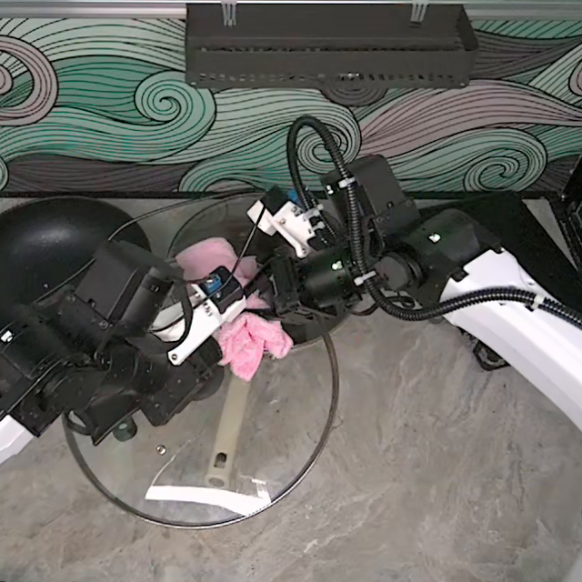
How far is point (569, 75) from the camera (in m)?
1.090
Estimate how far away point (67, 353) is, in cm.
45.6
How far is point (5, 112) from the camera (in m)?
1.159
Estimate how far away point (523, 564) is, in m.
0.825
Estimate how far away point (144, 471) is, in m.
0.806
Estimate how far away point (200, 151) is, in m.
1.198
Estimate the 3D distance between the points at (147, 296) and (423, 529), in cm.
56.3
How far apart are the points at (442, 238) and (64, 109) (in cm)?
77.4
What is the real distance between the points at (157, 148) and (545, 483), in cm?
80.2
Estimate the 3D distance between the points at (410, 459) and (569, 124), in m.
0.667
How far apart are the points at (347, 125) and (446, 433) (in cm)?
54.6
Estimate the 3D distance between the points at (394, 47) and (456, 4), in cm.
10.6
